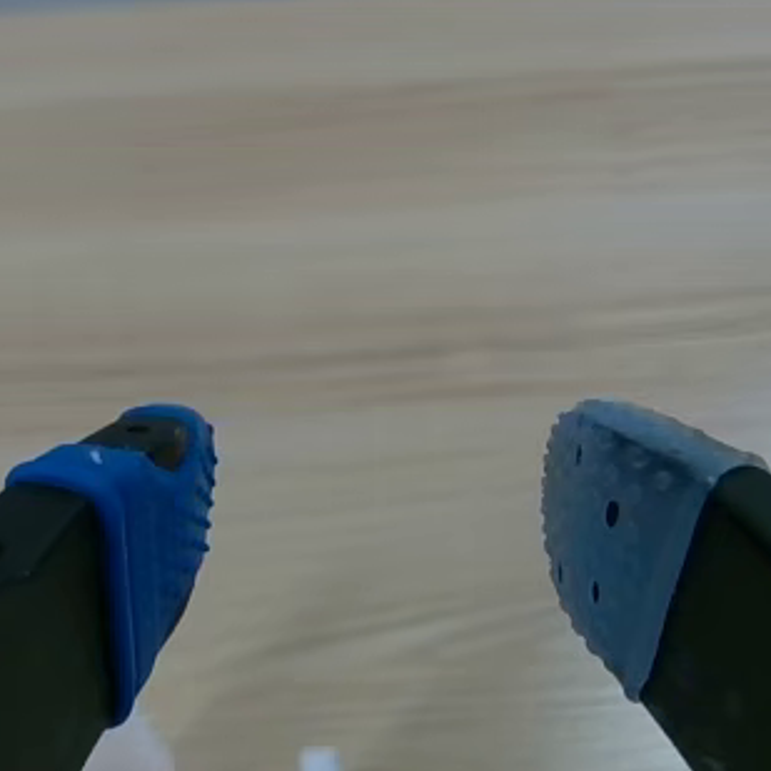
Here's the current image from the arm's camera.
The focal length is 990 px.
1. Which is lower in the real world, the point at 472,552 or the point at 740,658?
The point at 472,552.
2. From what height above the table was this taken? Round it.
0.24m.
